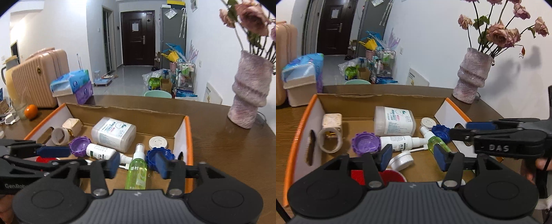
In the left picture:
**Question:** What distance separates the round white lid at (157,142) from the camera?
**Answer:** Somewhere near 27.9 cm.

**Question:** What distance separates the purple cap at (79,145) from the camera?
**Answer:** Somewhere near 27.0 cm.

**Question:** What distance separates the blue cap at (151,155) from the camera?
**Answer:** Somewhere near 23.8 cm.

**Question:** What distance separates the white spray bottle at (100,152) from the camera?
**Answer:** Somewhere near 23.6 cm.

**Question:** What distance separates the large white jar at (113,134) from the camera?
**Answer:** Somewhere near 25.4 cm.

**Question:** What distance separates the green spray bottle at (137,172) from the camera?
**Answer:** Somewhere near 19.8 cm.

